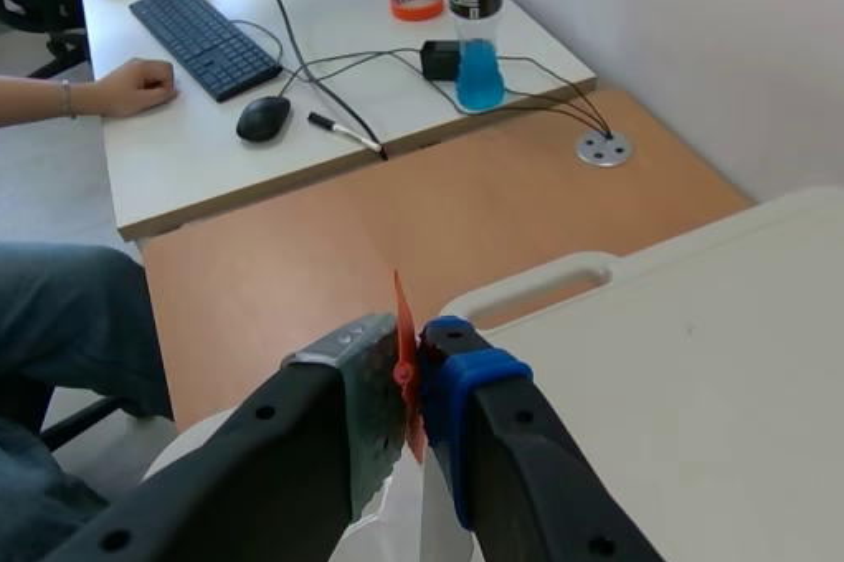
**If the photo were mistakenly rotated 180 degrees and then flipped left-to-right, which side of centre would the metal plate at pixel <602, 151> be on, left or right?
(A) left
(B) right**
B

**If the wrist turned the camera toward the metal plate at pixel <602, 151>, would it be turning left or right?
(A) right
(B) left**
A

